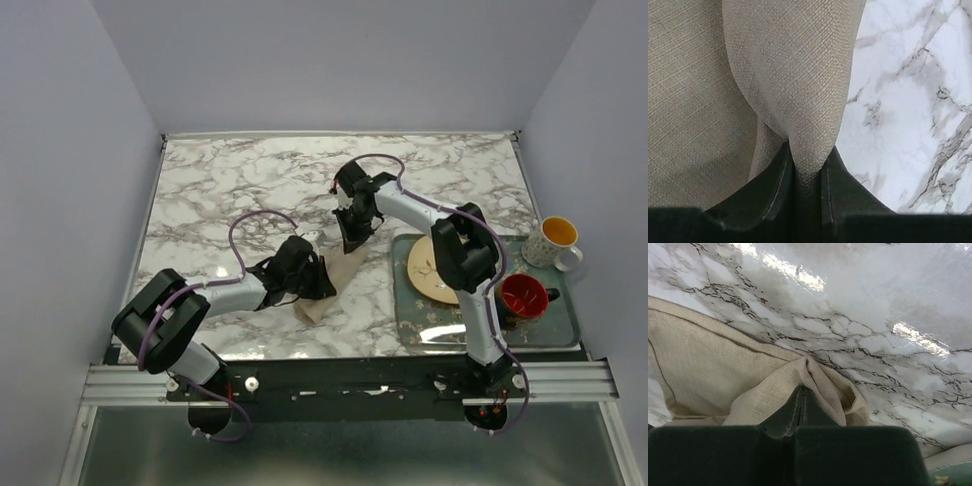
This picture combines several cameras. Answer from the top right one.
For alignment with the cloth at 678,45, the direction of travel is left.
